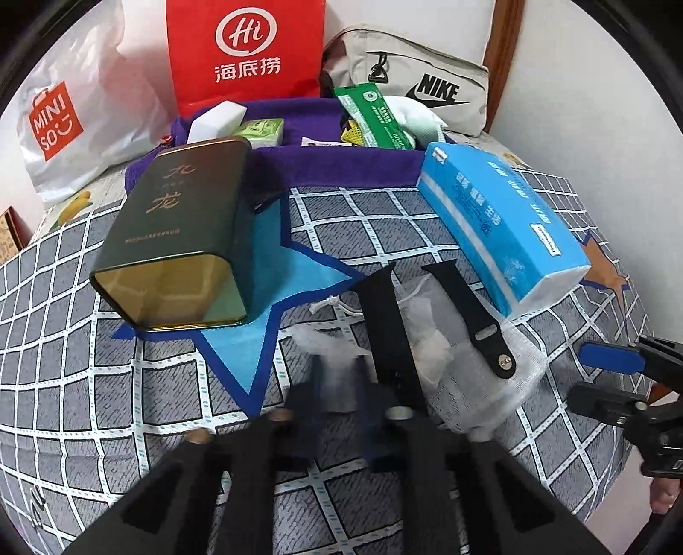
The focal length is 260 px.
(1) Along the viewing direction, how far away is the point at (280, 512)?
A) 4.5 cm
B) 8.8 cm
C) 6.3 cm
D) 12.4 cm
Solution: B
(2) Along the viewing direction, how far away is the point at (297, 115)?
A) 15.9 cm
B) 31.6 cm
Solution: B
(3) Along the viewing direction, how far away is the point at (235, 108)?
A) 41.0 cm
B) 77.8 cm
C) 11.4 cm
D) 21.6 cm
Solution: D
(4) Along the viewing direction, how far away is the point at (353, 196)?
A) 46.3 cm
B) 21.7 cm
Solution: B
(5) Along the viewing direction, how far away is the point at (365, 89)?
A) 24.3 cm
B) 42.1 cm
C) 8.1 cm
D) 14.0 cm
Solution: A
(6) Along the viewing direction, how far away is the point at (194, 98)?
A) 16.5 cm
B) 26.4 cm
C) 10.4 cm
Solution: B
